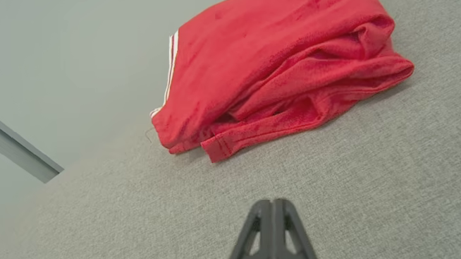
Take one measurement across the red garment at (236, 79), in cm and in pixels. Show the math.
True size ≈ 18.5 cm
Opposite edges: (154, 125), (378, 2)
Size in pixels = √((378 - 154)² + (125 - 2)²) = 256 px
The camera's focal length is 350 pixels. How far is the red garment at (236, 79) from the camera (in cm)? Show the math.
Distance = focal length × true size / size in pixels = 350 × 18.5 / 256 = 25.3 cm
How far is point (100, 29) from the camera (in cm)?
67.2
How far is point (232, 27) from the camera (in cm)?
27.6
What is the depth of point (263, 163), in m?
0.245
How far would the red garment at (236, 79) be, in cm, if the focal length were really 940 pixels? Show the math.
Distance = focal length × true size / size in pixels = 940 × 18.5 / 256 = 67.9 cm
